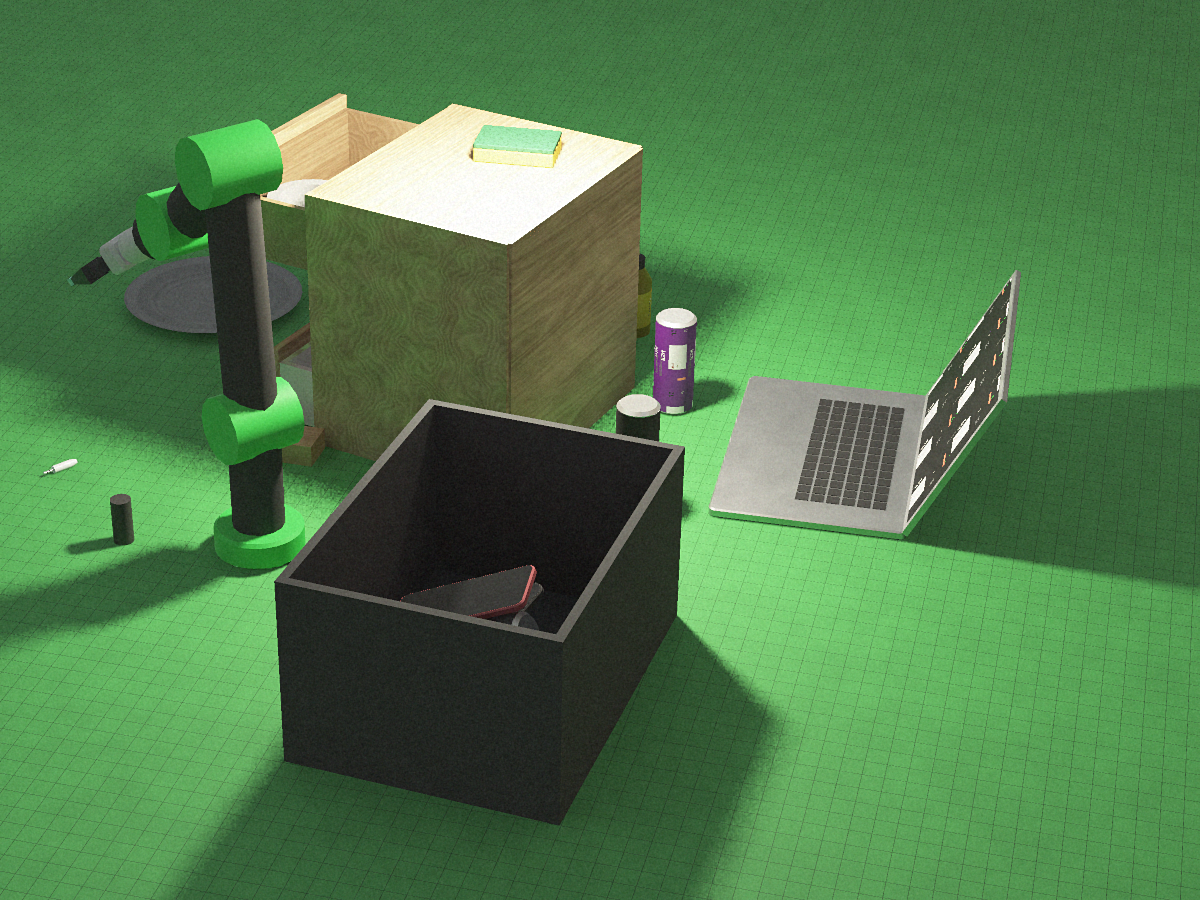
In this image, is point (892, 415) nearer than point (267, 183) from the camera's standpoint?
No

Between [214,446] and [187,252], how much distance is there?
23.8 centimetres

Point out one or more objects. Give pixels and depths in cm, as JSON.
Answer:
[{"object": "sponge", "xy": [517, 146], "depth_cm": 287.9}, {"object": "can", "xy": [674, 360], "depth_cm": 300.9}]

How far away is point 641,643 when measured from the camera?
8.230 ft

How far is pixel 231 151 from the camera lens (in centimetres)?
248.7

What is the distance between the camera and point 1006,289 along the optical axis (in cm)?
296.8

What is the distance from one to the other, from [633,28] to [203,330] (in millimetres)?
1432

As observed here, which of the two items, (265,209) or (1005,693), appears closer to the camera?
(1005,693)

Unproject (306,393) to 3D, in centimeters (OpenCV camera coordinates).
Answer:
(-37.2, -7.2, 296.3)

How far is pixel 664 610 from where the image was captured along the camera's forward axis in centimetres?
258.4

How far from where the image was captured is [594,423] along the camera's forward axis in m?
3.03

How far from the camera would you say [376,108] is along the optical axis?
156.07 inches

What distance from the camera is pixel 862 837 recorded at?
231.2 cm

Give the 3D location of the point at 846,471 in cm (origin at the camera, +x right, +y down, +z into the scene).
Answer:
(30.8, 2.7, 291.3)

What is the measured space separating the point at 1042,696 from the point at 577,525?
0.54 meters

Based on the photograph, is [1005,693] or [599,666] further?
[1005,693]

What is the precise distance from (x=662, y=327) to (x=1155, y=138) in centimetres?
131.9

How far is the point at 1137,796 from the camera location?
2.38 metres
